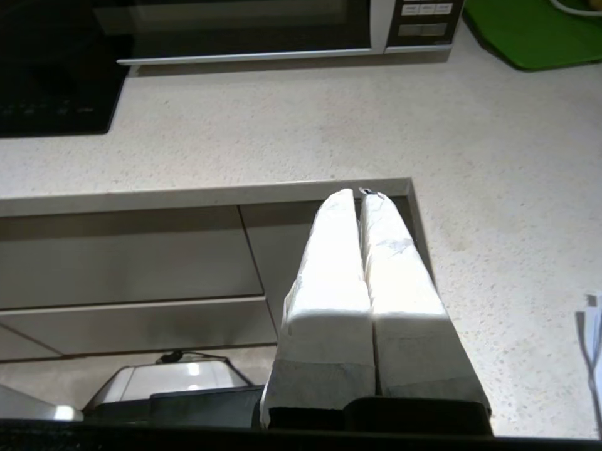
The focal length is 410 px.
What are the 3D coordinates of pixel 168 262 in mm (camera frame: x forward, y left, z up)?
(686, 222, -61)

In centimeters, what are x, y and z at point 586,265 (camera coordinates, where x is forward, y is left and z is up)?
(42.1, -30.8, -4.3)

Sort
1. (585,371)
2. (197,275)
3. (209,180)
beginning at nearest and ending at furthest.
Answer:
1. (585,371)
2. (209,180)
3. (197,275)

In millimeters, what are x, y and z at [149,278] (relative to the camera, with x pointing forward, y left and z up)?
(734, 271, -95)

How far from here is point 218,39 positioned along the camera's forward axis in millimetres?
561

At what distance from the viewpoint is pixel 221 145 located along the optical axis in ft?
1.738

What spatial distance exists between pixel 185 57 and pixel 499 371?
55.0cm

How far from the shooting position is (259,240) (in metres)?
0.627

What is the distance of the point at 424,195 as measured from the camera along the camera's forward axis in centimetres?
47.4

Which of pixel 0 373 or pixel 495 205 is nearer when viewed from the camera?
pixel 495 205

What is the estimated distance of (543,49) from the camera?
0.601 metres

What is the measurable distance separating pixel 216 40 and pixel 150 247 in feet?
1.054

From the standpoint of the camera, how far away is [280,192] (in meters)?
0.500

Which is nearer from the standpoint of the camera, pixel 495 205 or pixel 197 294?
pixel 495 205

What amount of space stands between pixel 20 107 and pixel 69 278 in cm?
28.5

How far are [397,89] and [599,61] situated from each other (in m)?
0.300

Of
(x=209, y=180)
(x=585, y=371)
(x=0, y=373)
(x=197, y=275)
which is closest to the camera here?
(x=585, y=371)

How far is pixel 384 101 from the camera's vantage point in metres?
0.545

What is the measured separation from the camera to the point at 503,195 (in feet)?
1.541

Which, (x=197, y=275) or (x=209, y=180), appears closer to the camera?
(x=209, y=180)

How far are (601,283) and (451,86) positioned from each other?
31.1cm

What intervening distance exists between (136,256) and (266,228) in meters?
0.232

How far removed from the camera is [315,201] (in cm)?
52.7
